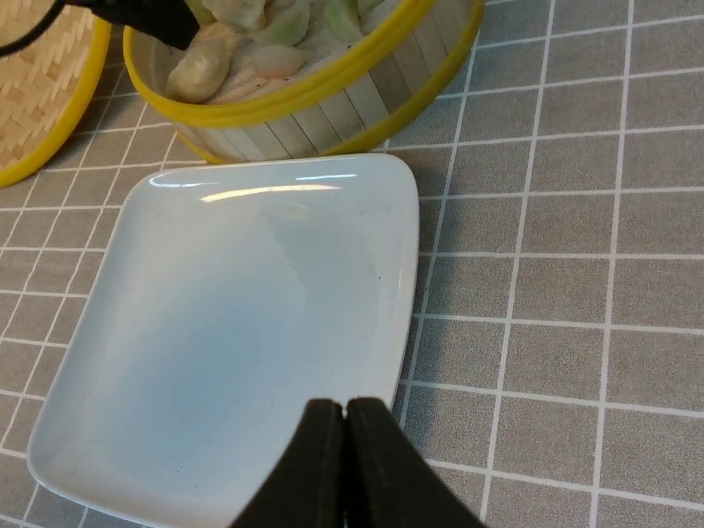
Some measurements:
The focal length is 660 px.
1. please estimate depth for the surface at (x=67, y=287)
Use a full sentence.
The range from the camera to the surface at (x=67, y=287) is 521 millimetres.
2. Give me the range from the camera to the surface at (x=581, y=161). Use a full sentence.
Measured from the camera, the surface at (x=581, y=161) is 389 millimetres away.
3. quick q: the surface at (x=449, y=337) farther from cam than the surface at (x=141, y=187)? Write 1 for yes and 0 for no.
0
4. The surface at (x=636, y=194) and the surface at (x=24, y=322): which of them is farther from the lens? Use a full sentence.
Comparing the surface at (x=636, y=194) with the surface at (x=24, y=322), the object at greater depth is the surface at (x=24, y=322).
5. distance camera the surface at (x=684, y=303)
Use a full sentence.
The camera depth at the surface at (x=684, y=303) is 330 millimetres.
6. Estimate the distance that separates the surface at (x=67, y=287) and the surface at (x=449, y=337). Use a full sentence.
The estimated distance from the surface at (x=449, y=337) to the surface at (x=67, y=287) is 319 millimetres.
